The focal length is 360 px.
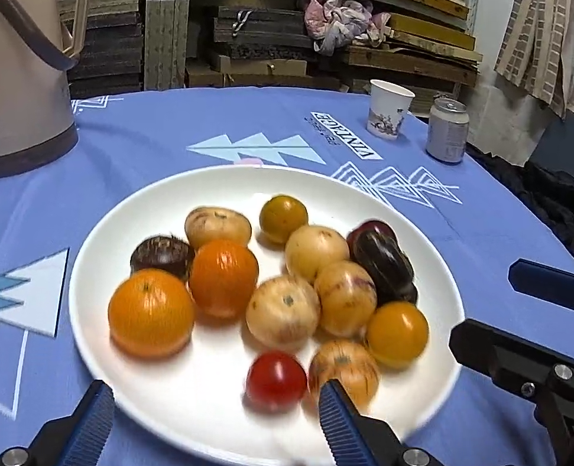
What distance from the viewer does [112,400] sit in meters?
0.102

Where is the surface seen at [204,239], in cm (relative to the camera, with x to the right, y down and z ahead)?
(-5.4, 0.4, 23.6)

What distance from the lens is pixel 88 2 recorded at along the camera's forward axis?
1.097 ft

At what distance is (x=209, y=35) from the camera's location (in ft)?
4.380

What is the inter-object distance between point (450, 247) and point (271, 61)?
1240 mm

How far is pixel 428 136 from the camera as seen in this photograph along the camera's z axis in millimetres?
545

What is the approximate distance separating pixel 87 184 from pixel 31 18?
0.208 meters

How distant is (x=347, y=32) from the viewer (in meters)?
1.259

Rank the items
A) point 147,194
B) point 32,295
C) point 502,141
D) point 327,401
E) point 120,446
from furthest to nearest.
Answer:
point 502,141 > point 147,194 > point 32,295 > point 120,446 > point 327,401

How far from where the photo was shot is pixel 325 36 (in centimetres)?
126.1

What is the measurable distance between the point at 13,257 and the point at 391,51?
59.28 inches

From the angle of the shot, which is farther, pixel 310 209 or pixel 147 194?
pixel 310 209

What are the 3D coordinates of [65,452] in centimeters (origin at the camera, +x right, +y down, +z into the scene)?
(-5.2, 5.2, 6.3)

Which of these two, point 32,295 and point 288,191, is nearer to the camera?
point 32,295

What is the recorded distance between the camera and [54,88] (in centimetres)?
35.3

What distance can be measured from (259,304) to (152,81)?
1353 millimetres

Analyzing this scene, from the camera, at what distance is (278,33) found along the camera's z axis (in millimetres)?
1294

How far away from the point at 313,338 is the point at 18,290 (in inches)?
8.59

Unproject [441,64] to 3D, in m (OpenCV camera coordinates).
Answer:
(0.724, -0.776, 1.428)

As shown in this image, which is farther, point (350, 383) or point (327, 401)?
point (350, 383)

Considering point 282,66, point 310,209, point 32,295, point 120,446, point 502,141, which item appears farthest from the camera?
point 502,141

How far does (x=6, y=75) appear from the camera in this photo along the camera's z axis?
28.9 cm

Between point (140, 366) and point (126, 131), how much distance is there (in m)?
0.376
